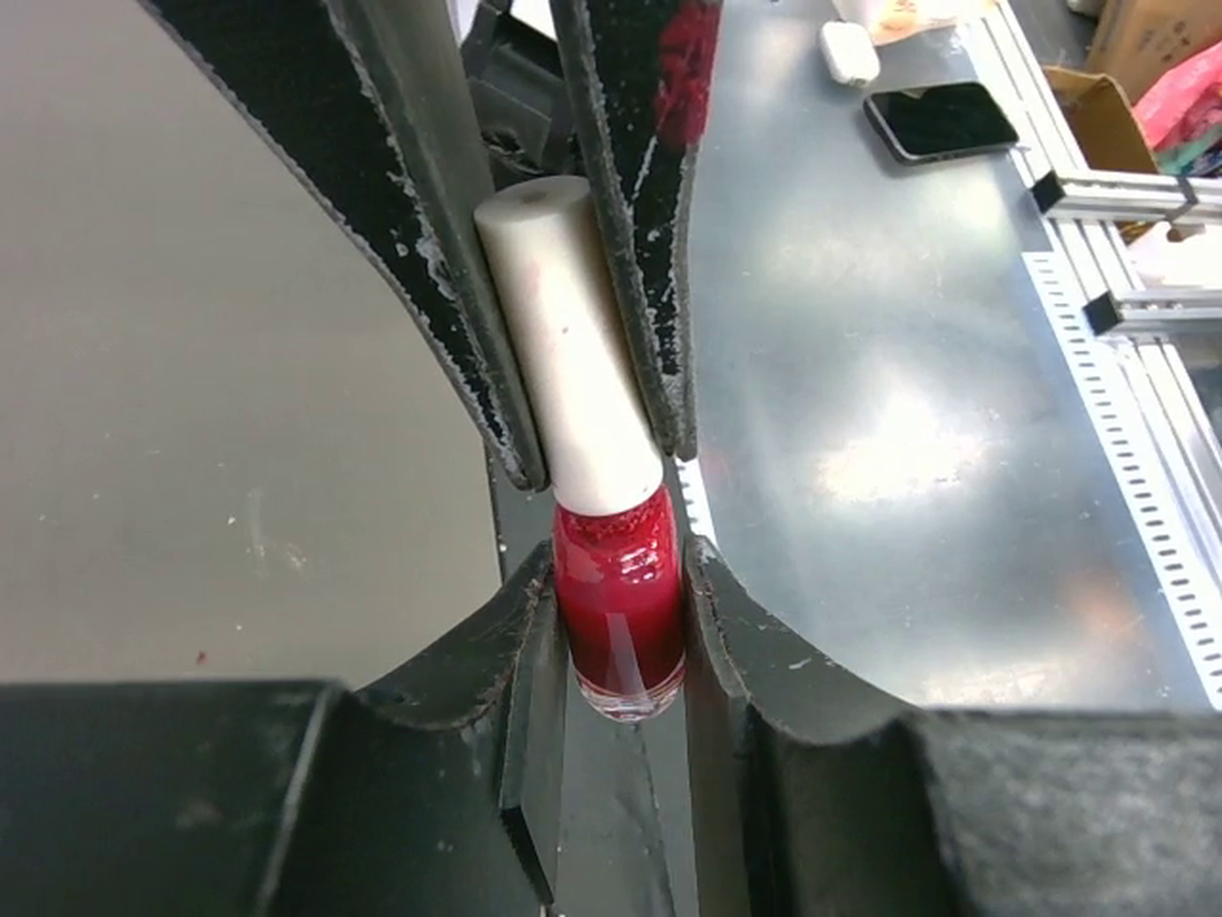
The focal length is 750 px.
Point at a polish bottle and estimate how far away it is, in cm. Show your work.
Location: (613, 530)
Endpoints: (546, 458), (649, 436)
Apparent size = sqrt((649 - 546)**2 + (458 - 436)**2) = 105 px
Actual size ~ 1.4 cm
Depth = focal length * actual size / apparent size = 750 * 1.4 / 105 = 10.0 cm
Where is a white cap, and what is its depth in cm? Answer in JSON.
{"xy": [541, 237], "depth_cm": 8.2}
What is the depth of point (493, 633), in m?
0.096
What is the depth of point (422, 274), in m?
0.079
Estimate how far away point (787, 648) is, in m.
0.091
